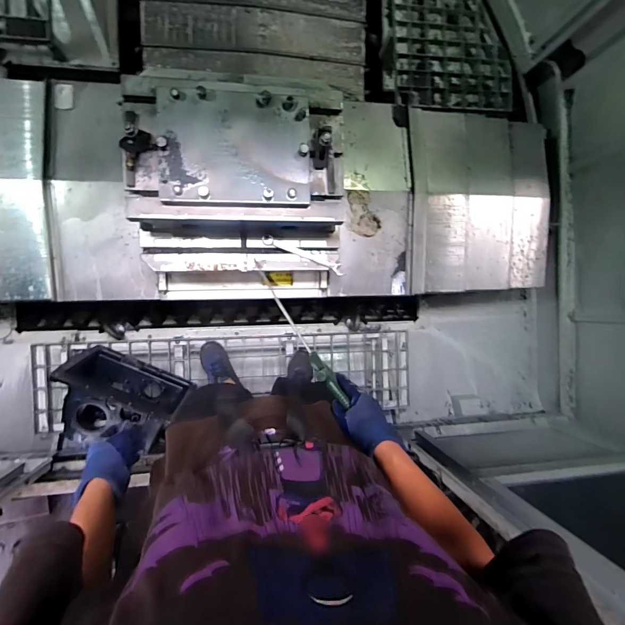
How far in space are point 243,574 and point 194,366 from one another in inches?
57.10

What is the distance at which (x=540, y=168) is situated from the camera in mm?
1347

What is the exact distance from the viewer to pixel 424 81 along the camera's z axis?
1506 mm

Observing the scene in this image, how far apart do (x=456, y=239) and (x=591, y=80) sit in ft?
2.532

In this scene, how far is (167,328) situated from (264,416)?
50.73 inches

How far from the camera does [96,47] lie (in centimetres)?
145.6

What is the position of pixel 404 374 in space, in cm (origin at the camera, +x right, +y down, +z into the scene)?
(36.8, 24.7, 143.4)

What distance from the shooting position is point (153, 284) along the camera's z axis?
1.216 metres

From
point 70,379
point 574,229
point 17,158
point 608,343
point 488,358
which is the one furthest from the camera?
point 488,358

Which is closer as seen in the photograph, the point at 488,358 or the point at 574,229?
the point at 574,229

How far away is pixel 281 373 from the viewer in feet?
4.776

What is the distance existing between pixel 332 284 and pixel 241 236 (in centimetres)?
36.9

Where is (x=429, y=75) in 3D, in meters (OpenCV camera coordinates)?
(0.483, -0.979, 1.483)

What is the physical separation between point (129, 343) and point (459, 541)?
1208mm

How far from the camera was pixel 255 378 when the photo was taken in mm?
1483

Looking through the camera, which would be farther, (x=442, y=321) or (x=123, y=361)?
(x=442, y=321)

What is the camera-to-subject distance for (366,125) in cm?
128.3

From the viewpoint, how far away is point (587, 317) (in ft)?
4.524

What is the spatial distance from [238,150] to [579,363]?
1.485 metres

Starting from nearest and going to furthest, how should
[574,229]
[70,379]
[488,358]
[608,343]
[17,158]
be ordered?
[70,379] < [17,158] < [608,343] < [574,229] < [488,358]

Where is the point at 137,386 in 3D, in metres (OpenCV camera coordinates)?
(-0.605, 0.255, 1.246)

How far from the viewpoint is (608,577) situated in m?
0.627

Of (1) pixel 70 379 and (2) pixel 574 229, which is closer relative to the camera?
(1) pixel 70 379
